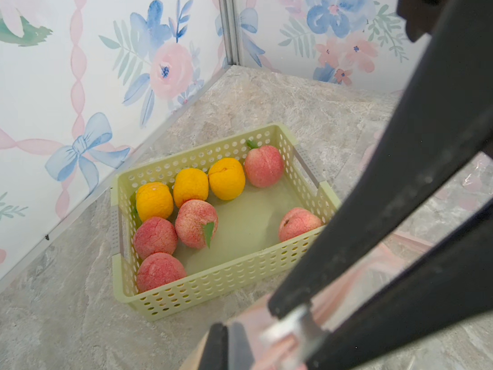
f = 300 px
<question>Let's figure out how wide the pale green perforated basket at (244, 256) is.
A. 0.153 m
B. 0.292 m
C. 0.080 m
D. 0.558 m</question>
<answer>B. 0.292 m</answer>
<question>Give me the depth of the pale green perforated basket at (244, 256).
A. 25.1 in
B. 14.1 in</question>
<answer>B. 14.1 in</answer>
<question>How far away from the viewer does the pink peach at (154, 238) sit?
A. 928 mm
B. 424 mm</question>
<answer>B. 424 mm</answer>
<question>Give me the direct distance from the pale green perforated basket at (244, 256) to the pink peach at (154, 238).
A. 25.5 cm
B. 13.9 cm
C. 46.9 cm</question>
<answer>B. 13.9 cm</answer>
